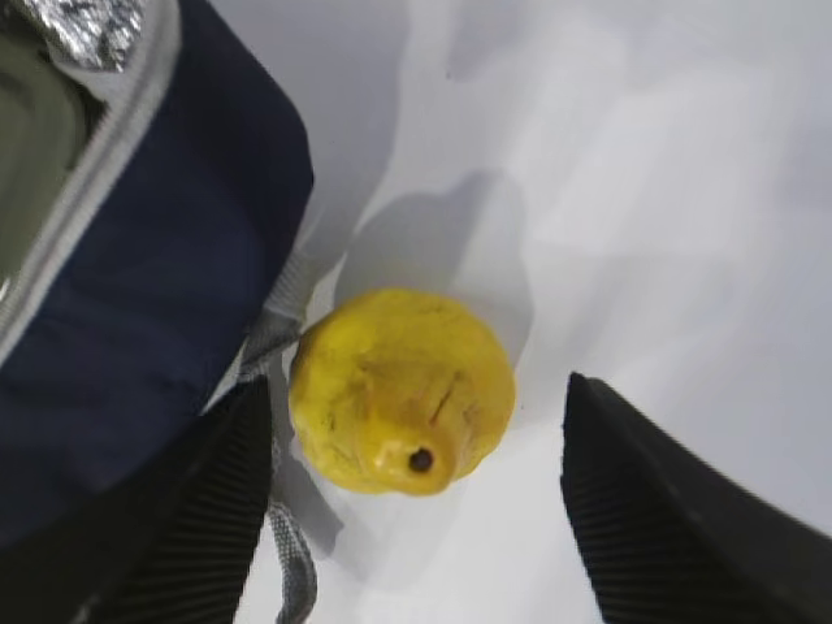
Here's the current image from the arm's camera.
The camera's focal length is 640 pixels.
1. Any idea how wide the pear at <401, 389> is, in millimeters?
82 mm
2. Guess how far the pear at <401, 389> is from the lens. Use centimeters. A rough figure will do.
20 cm
